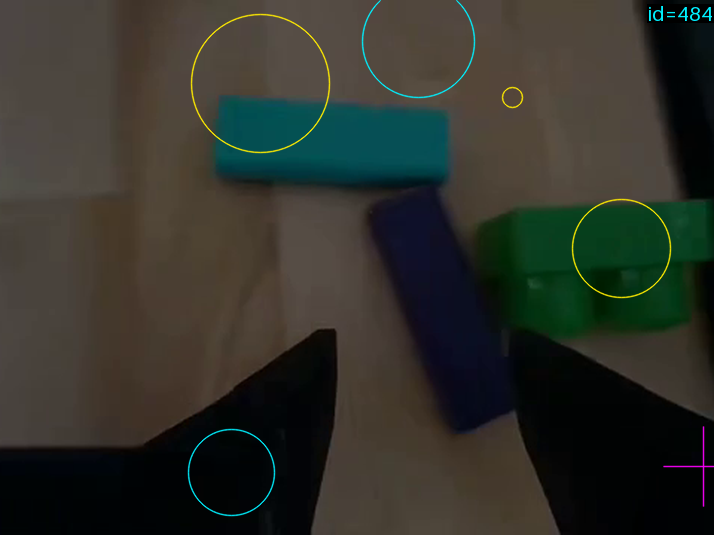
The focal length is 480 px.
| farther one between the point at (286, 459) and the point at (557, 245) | point at (557, 245) |
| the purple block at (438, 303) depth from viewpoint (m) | 0.147 |
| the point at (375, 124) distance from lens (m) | 0.156 |
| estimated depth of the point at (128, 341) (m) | 0.152 |
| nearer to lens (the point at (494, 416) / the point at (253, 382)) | point at (253, 382) |
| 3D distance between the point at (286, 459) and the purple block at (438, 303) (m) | 0.087 |
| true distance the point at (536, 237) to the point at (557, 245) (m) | 0.007 |
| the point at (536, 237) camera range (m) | 0.136 |
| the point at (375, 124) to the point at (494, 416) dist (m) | 0.099 |
